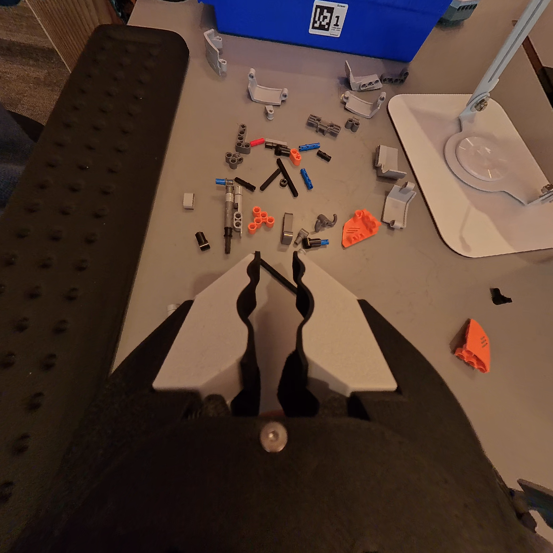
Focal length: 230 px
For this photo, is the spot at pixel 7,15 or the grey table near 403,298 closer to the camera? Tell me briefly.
It's the grey table near 403,298.
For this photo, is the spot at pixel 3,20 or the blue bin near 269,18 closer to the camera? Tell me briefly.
It's the blue bin near 269,18.
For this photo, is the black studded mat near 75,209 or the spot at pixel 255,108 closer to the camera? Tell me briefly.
It's the black studded mat near 75,209.
